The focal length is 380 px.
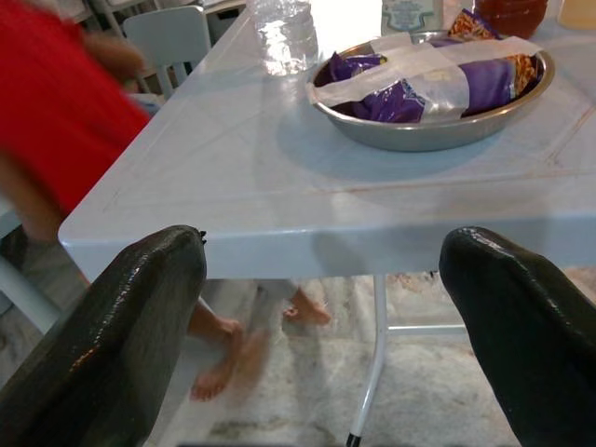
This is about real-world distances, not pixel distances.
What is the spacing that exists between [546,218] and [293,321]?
899mm

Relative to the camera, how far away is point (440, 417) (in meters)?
0.809

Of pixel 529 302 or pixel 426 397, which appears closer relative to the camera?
pixel 529 302

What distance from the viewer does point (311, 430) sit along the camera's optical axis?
83.8 cm

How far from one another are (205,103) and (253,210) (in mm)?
205

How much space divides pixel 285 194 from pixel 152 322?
7.14 inches

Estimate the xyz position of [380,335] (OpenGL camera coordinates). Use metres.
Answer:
(0.171, -0.242, -0.816)

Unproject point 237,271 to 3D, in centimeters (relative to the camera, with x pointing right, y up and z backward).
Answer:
(-3.9, -2.9, -23.2)

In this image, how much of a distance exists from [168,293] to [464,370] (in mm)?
945

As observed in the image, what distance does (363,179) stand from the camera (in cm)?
24.0

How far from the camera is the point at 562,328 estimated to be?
0.199 feet

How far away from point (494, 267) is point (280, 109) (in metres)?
0.295

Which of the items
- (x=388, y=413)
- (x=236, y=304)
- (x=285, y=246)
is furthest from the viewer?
(x=236, y=304)

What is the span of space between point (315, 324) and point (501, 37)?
2.778 ft

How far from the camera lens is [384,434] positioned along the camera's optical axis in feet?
2.638

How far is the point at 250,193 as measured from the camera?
0.254m

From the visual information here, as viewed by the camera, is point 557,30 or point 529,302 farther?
point 557,30

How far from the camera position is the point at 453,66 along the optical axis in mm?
251

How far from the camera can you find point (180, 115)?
38.5 centimetres

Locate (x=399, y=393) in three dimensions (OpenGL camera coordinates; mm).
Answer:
(224, -385, -855)

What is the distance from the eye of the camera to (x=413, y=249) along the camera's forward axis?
20.5cm

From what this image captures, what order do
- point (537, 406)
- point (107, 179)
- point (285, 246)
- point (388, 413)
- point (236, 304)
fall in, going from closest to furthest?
point (537, 406), point (285, 246), point (107, 179), point (388, 413), point (236, 304)

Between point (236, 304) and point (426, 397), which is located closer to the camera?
point (426, 397)
